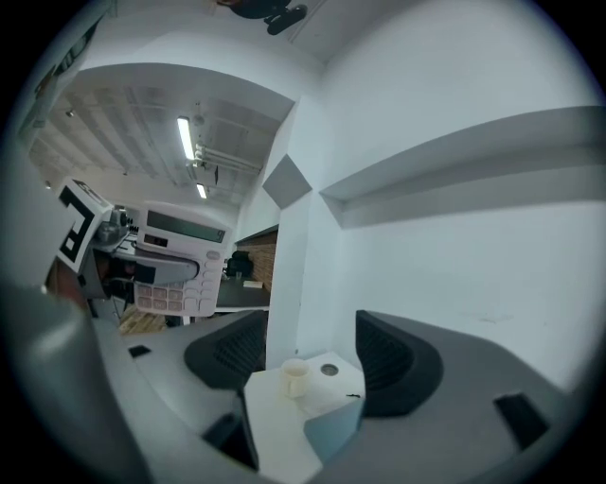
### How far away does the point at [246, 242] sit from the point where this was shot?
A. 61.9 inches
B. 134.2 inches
B

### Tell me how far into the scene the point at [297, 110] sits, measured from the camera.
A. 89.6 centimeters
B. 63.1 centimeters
B

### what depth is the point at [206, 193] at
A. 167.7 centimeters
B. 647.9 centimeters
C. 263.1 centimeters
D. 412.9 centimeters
D

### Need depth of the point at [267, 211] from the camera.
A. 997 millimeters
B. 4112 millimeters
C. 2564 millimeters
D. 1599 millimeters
D

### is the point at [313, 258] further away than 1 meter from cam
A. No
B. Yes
A

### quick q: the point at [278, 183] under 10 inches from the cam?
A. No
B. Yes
A

